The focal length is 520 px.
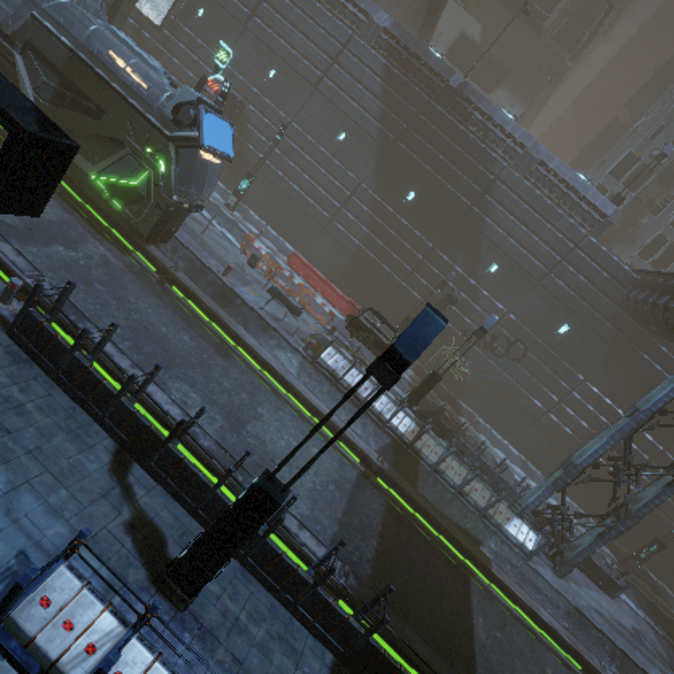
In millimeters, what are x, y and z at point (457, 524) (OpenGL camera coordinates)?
(4325, -6942, -19117)

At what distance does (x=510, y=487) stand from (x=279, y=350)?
12.0 meters

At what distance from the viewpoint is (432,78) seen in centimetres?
3132

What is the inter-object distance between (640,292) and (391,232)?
45.7 feet

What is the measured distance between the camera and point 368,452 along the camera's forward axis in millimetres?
17801

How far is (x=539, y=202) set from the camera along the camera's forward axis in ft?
101

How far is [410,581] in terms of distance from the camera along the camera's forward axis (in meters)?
14.7

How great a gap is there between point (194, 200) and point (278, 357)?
646 cm

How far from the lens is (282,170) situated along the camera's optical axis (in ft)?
110

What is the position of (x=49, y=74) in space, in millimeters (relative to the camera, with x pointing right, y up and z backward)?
(-9769, 8810, -17015)

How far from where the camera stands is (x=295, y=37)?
32.0 m

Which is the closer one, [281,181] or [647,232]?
[281,181]

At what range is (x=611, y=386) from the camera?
31.8 metres

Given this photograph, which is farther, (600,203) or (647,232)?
(647,232)

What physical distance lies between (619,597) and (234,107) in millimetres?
33277

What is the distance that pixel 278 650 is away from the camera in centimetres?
812

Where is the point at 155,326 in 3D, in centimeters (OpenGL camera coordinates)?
(-572, 30, -1574)

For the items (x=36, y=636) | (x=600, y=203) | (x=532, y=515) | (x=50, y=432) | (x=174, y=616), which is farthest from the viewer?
(x=600, y=203)

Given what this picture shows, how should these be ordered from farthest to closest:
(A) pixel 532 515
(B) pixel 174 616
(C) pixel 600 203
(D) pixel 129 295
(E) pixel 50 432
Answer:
(C) pixel 600 203
(A) pixel 532 515
(D) pixel 129 295
(E) pixel 50 432
(B) pixel 174 616

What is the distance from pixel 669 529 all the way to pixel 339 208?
28.0 metres

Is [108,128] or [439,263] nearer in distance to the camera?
[108,128]

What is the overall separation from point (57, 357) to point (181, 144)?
9908 mm

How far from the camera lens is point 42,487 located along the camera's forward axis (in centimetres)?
733
